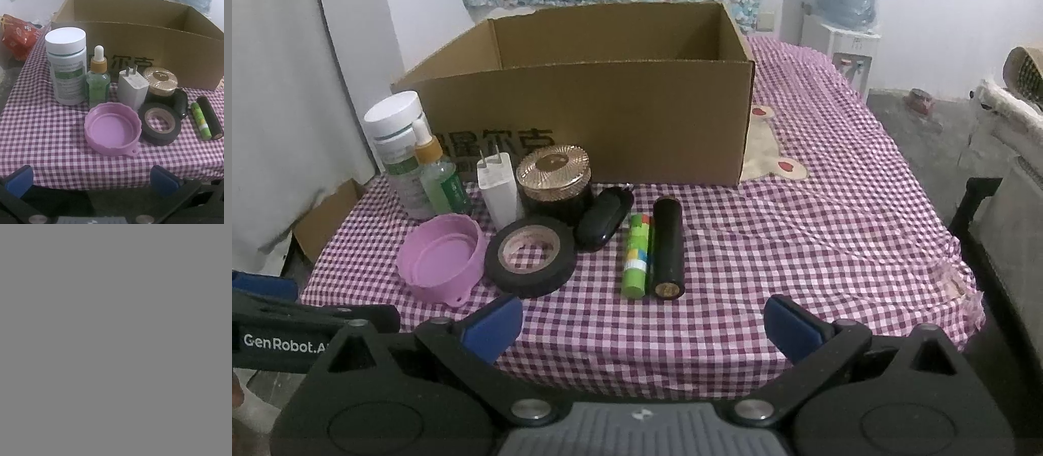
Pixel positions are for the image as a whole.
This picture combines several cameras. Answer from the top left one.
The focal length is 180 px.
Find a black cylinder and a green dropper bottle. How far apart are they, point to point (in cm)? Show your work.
Black cylinder: at (210, 118), depth ~ 25.5 cm
Green dropper bottle: at (98, 80), depth ~ 23.8 cm
Difference across the image ~ 19.7 cm
Depth difference = 25.5 - 23.8 = 1.7 cm
Distance = sqrt(difference across the image**2 + depth difference**2) = sqrt(19.7**2 + 1.7**2) = 19.8 cm
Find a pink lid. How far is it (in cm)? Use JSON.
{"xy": [112, 129], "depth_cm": 25.2}
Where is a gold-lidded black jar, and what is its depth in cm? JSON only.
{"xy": [162, 83], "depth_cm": 25.8}
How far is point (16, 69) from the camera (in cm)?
113.3
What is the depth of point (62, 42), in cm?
20.0
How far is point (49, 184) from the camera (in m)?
0.225
